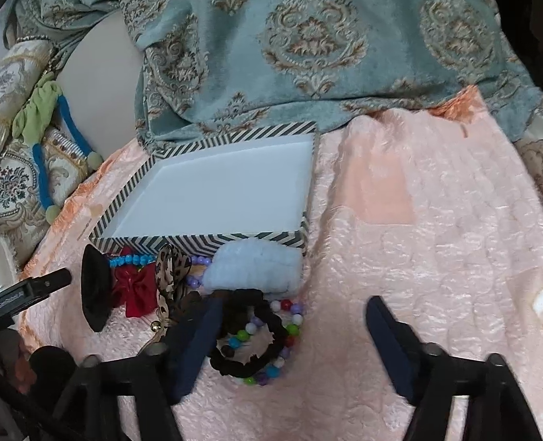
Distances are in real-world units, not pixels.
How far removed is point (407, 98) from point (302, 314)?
1.366 feet

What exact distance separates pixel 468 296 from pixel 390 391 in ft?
0.340

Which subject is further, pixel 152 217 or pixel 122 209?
pixel 122 209

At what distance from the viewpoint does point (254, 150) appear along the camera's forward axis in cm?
39.7

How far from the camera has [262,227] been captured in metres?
0.268

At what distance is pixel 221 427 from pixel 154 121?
1.987 feet

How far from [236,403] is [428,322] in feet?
0.526

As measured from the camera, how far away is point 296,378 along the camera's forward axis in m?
0.147

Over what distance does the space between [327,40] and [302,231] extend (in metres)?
0.393

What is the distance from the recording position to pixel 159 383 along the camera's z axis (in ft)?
0.170

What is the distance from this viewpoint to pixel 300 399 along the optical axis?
13.6 centimetres

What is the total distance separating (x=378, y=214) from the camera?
0.782 ft

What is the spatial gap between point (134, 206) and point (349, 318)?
15.35 inches

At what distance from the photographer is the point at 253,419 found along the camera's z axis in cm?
13.4

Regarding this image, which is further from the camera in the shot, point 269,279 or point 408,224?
point 408,224

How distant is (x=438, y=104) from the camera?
329 millimetres

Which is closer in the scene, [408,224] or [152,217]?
[408,224]

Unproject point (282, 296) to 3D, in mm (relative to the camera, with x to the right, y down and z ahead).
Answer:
(8, 60, 190)

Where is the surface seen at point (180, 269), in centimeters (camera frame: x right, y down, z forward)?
(-8.7, 4.5, 21.7)

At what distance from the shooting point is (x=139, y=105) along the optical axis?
1.693ft

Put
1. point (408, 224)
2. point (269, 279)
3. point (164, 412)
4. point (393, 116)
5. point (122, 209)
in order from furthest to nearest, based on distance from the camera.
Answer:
point (122, 209) > point (393, 116) > point (408, 224) > point (269, 279) > point (164, 412)

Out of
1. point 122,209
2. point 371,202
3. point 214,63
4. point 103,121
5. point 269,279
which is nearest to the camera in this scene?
point 269,279

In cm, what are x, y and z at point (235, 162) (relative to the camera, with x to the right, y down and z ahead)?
(-5.9, -9.5, 38.7)
